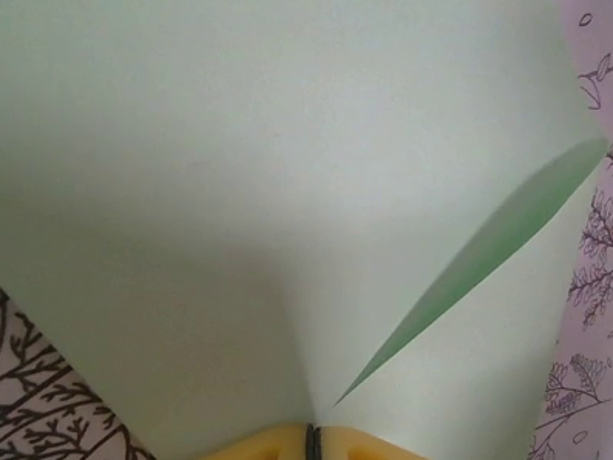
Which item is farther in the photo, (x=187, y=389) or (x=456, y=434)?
(x=456, y=434)

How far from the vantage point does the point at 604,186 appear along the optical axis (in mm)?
134

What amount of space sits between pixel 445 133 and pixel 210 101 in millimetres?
43

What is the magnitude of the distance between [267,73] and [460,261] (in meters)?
0.052

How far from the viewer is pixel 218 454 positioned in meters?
0.081

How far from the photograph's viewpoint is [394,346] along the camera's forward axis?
0.336 ft

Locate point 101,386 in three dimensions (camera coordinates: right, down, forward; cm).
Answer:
(-2.5, 1.9, 7.3)

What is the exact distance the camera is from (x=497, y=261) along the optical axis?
0.378 ft

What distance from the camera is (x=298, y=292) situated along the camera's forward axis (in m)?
0.088

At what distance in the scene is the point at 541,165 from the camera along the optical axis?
118 millimetres

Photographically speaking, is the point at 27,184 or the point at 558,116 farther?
the point at 558,116

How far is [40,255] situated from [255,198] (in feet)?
0.091

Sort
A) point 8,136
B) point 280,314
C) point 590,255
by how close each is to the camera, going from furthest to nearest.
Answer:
point 590,255
point 280,314
point 8,136

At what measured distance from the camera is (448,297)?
10.9 centimetres

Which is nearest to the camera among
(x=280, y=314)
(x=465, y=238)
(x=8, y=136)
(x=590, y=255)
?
(x=8, y=136)

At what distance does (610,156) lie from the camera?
133 mm

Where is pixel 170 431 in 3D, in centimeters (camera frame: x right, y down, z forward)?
(-1.8, 2.7, 7.9)

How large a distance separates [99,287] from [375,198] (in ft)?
0.143

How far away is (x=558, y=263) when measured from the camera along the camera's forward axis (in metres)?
0.129

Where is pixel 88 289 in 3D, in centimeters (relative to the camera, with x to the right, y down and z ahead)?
(-2.5, 0.7, 6.9)

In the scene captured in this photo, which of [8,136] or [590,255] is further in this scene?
[590,255]

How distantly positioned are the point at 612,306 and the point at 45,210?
134 millimetres
